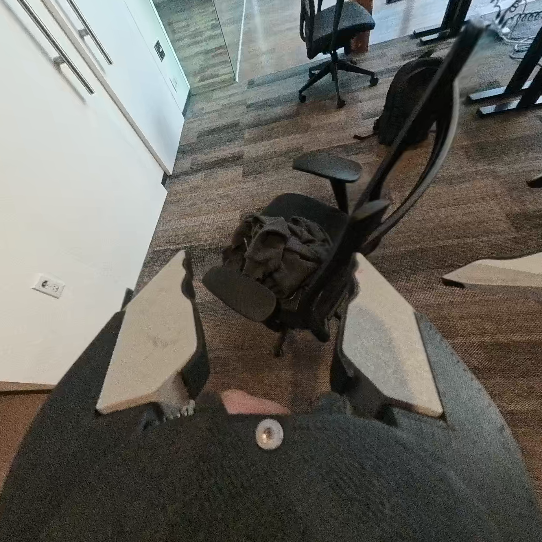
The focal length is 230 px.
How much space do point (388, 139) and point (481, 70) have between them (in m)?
1.12

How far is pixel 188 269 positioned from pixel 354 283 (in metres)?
0.08

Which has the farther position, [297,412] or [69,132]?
[69,132]

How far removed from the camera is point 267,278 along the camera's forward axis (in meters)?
0.75

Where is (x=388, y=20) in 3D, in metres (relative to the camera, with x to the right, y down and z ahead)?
(1.308, -2.775, 2.597)

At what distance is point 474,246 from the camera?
47.47 inches

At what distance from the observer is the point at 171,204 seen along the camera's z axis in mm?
1893

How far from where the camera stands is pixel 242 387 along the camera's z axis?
1109 millimetres

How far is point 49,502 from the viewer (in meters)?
0.04

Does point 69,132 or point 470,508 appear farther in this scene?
point 69,132

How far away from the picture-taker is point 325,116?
6.596 ft

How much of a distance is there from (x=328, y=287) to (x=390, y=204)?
115.6 cm

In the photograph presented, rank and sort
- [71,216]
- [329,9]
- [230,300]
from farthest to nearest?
[329,9]
[71,216]
[230,300]

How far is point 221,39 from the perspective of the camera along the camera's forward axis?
3.14 meters

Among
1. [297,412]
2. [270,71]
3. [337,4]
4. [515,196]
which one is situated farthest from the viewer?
[270,71]

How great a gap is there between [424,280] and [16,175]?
6.208 ft

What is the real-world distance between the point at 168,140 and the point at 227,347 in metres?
1.96

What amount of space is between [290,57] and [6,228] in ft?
10.07

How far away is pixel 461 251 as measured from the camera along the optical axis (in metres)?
1.21

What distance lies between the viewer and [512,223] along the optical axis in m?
1.22

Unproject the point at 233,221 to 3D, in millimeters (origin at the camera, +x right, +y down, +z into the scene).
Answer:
(-264, -352, 1657)

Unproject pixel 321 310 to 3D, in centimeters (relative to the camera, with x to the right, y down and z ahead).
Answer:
(14.0, 11.1, 64.3)

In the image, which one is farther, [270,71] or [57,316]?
[270,71]
